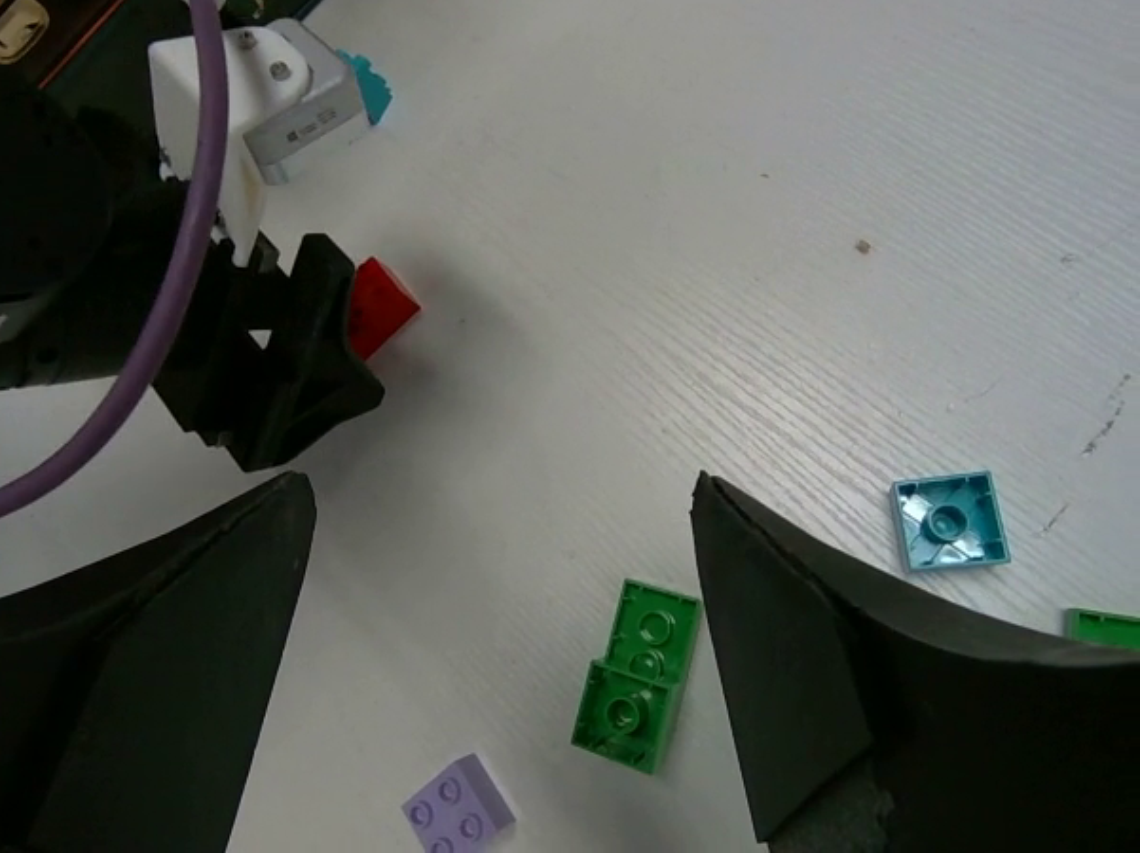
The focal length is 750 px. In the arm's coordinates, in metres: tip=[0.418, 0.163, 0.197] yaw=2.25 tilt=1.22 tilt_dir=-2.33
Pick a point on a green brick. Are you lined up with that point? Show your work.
Green brick: pixel (628, 711)
Where the gripper would land if it went straight down: (665, 570)
Gap right in the image ≈ -0.014 m
Gap up in the image ≈ -0.054 m
Image right, in the arm's axes = (cos(yaw), sin(yaw)) = (cos(2.25), sin(2.25)) = (-0.628, 0.778)
Image up, in the arm's axes = (-sin(yaw), cos(yaw)) = (-0.778, -0.628)
Move = gap right × image right + gap up × image up = -0.014 × (-0.628, 0.778) + (-0.054) × (-0.778, -0.628) = (0.051, 0.023) m
New position = tip + move = (0.418, 0.163) + (0.051, 0.023) = (0.469, 0.186) m
Distance to move = √(0.051² + 0.023²) = 0.056 m
Lined up (within 0.02 m)? 0.056 ≥ 0.02, so no
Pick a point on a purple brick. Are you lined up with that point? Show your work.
Purple brick: pixel (454, 816)
Where the gripper would land if it went straight down: (665, 570)
Gap right in the image ≈ -0.086 m
Gap up in the image ≈ -0.096 m
Image right, in the arm's axes = (cos(yaw), sin(yaw)) = (cos(2.25), sin(2.25)) = (-0.628, 0.778)
Image up, in the arm's axes = (-sin(yaw), cos(yaw)) = (-0.778, -0.628)
Move = gap right × image right + gap up × image up = -0.086 × (-0.628, 0.778) + (-0.096) × (-0.778, -0.628) = (0.129, -0.007) m
New position = tip + move = (0.418, 0.163) + (0.129, -0.007) = (0.547, 0.156) m
Distance to move = √(0.129² + (-0.007)²) = 0.129 m
Lined up (within 0.02 m)? 0.129 ≥ 0.02, so no
